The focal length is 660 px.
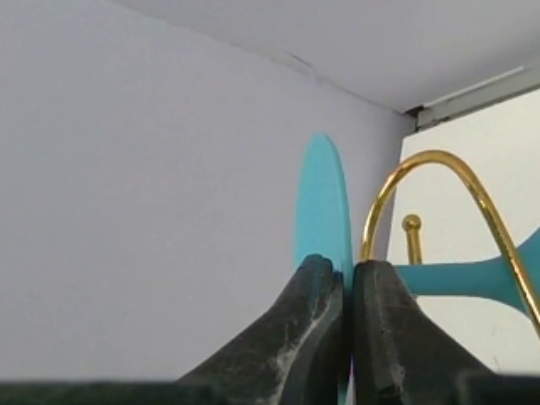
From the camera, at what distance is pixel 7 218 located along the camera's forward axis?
2.142 feet

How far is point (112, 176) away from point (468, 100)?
1.340 feet

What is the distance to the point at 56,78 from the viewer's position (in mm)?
686

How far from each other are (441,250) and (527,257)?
55.8 cm

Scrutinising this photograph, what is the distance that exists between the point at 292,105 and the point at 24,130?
11.73 inches

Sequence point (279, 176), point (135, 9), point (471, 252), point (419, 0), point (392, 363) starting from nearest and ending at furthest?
point (392, 363)
point (419, 0)
point (471, 252)
point (135, 9)
point (279, 176)

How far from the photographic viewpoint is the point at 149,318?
700 millimetres

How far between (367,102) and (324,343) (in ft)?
2.563

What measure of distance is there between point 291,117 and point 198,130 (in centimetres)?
11.9

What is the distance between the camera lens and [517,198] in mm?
626

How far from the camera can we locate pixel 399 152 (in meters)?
0.866

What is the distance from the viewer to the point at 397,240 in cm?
79.3

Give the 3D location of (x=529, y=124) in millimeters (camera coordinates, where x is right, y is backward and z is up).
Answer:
(260, -636, 79)

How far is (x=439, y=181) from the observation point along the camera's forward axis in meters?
0.747

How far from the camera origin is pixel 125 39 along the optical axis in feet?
2.366

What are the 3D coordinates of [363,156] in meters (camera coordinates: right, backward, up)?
(0.121, -0.841, 0.060)

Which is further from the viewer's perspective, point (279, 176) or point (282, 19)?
point (279, 176)

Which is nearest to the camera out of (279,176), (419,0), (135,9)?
(419,0)

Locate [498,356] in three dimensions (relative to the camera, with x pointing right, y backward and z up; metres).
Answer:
(0.211, -0.592, -0.143)

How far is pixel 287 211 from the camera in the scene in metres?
0.785

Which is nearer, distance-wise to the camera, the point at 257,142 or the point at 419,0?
the point at 419,0

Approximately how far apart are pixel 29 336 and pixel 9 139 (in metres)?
0.186

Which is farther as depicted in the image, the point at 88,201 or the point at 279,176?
the point at 279,176
